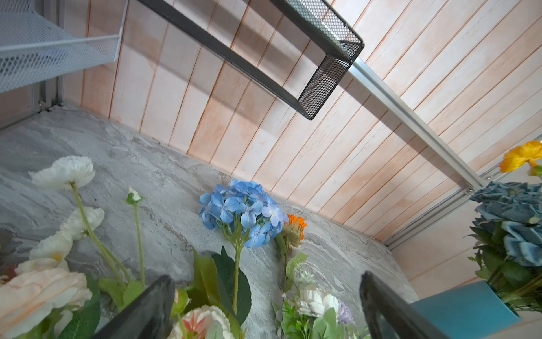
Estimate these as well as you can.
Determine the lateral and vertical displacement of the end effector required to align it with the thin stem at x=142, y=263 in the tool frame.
16.9 cm left, then 13.3 cm down
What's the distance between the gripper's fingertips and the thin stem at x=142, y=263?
roughly 24.9 cm
